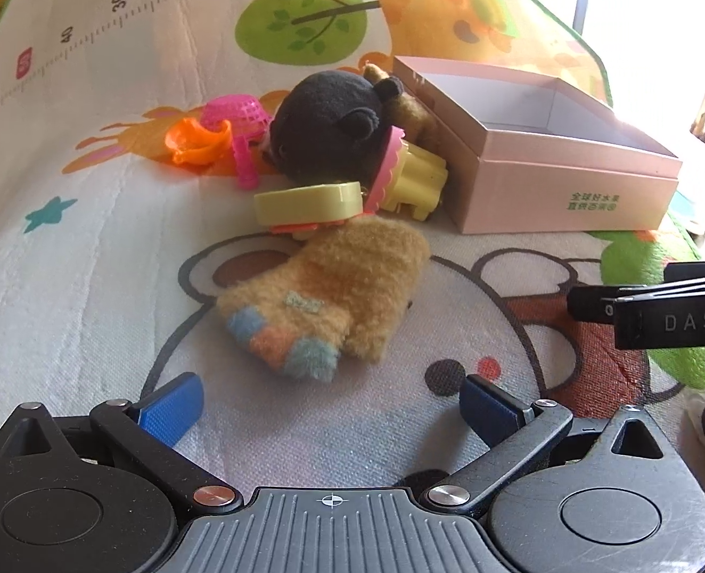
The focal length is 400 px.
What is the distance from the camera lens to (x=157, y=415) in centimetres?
9.9

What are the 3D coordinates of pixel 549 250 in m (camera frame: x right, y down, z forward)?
(0.126, -0.023, 0.231)

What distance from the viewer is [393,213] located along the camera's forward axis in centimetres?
24.3

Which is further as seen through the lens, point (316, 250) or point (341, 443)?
point (316, 250)

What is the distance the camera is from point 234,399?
0.487 ft

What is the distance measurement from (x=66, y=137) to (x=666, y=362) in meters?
0.573

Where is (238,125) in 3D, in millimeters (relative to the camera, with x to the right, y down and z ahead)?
(-98, -140, 315)

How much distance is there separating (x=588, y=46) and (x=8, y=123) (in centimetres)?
87.5

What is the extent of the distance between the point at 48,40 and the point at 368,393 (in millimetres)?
670

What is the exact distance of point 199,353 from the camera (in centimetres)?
16.3

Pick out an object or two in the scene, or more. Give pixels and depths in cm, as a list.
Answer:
- yellow tape roll (310, 202): 19.3 cm
- pink box (563, 199): 22.5 cm
- fuzzy tan mitten (324, 299): 17.4 cm
- play mat (62, 262): 18.8 cm

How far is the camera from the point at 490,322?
18.7 cm

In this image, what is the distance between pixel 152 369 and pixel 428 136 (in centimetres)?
20.6

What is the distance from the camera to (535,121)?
385 mm

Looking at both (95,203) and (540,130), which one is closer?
(95,203)

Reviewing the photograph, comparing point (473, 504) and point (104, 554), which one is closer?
point (104, 554)

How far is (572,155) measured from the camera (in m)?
0.206

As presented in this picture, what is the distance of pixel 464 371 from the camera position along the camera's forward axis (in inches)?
6.52
